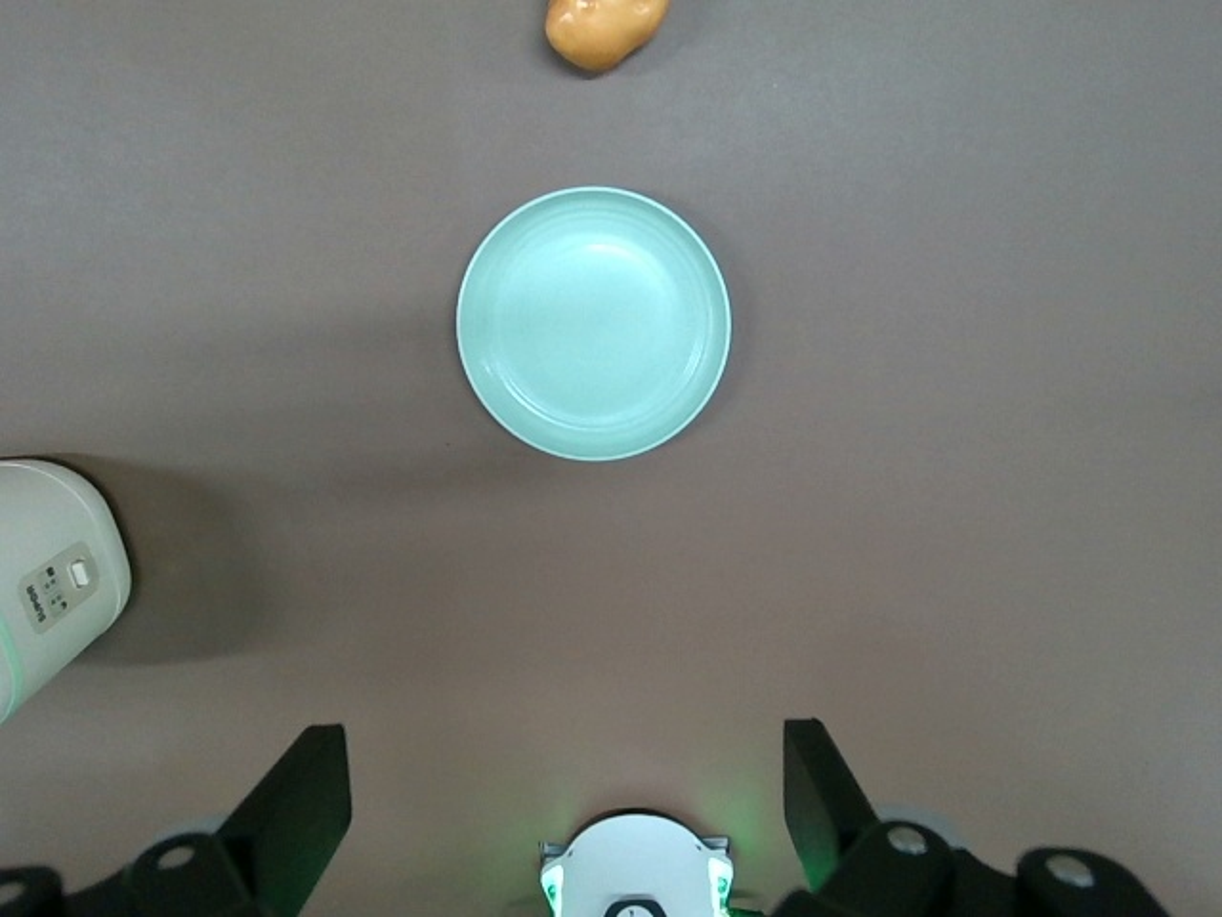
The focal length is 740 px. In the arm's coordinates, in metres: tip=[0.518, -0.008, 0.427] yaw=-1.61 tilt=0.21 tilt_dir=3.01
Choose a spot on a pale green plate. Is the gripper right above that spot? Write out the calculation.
Pale green plate: pixel (594, 321)
Where the gripper would land: (617, 345)
Gap right in the picture ~ -0.017 m
Gap up in the picture ~ 0.017 m
Picture right, in the arm's axes = (cos(yaw), sin(yaw)) = (cos(-1.61), sin(-1.61)) = (-0.039, -0.999)
Picture up, in the arm's axes = (-sin(yaw), cos(yaw)) = (0.999, -0.039)
Move = gap right * picture right + gap up * picture up = -0.017 * (-0.039, -0.999) + 0.017 * (0.999, -0.039) = (0.018, 0.016) m
Goal = tip + move = (0.518, -0.008) + (0.018, 0.016) = (0.536, 0.008) m
Length of the move = sqrt(0.018**2 + 0.016**2) = 0.024 m
Lined up (within 0.02 m)? 0.024 >= 0.02, so no
